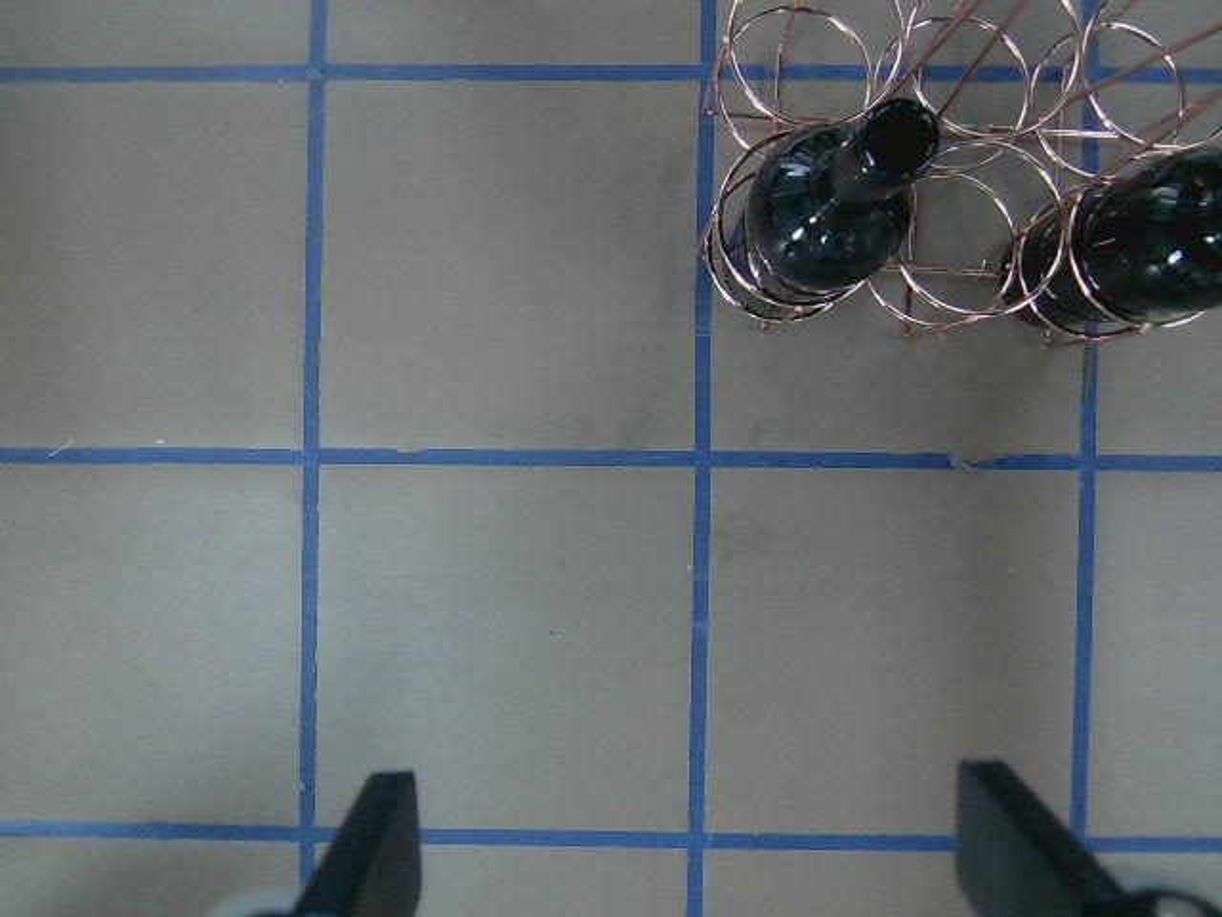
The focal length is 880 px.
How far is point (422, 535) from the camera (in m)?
0.551
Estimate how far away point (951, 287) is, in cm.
54.1
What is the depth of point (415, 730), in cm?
55.3
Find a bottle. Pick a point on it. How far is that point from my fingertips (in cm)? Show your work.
Where the fingertips would meet: at (682, 784), depth ≈ 16.0 cm
Bottle: at (825, 218), depth ≈ 36.0 cm
Ahead = object depth - fingertip depth = 36.0 - 16.0 = 20.0 cm
Right of the fingertips ≈ 7.2 cm
Down from the fingertips ≈ -15.6 cm
Total distance = sqrt(ahead^2 + right^2 + down^2) = sqrt(20.0^2 + 7.2^2 + (-15.6)^2) = 26.4 cm
